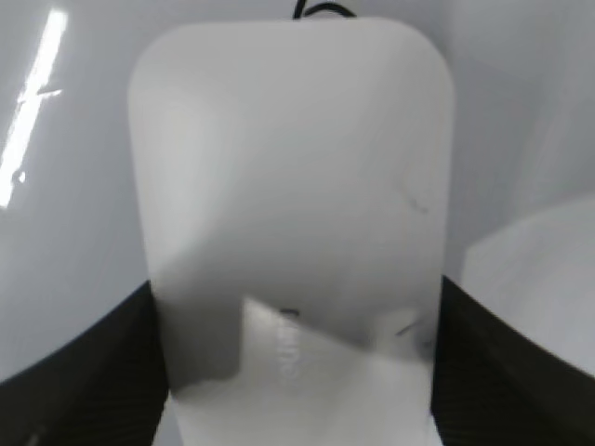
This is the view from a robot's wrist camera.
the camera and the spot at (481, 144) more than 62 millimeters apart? Yes.
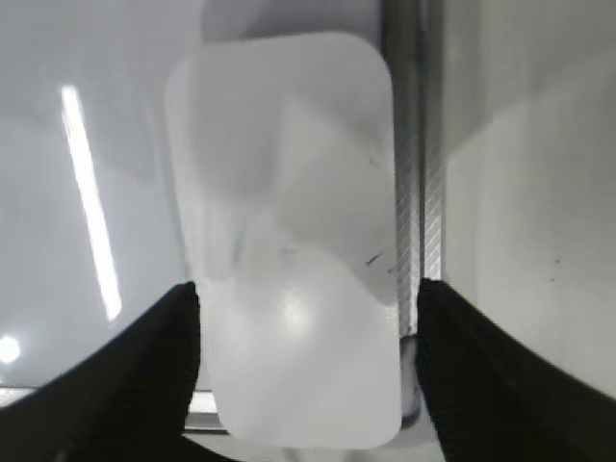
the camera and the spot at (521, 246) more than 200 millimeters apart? No.
